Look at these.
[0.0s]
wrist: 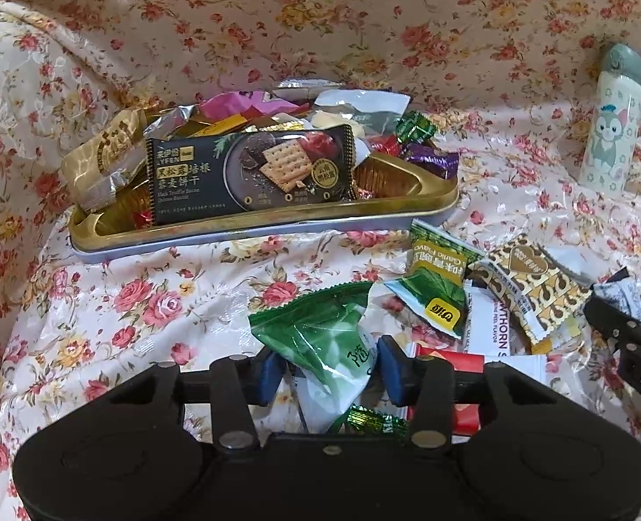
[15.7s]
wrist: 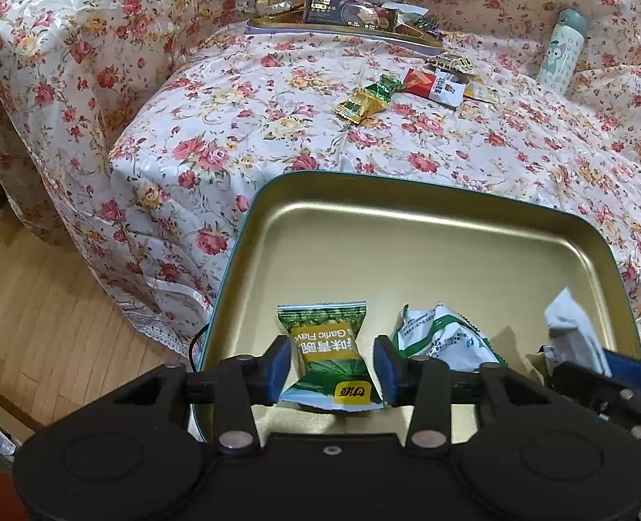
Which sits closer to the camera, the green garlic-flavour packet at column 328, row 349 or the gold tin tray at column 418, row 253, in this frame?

the green garlic-flavour packet

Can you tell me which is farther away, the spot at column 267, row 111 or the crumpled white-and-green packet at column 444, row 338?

the spot at column 267, row 111

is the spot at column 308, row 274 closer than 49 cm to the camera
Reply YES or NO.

YES

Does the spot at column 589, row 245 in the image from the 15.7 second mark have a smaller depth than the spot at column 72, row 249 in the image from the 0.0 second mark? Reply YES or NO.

NO

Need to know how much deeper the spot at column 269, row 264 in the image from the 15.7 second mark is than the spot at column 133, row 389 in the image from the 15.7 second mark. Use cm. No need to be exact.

about 15 cm

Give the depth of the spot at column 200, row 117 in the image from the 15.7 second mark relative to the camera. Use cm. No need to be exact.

about 28 cm

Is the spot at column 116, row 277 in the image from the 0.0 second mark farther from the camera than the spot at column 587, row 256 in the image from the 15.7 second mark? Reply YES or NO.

NO

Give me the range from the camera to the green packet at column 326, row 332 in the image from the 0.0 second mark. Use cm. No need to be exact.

about 13 cm

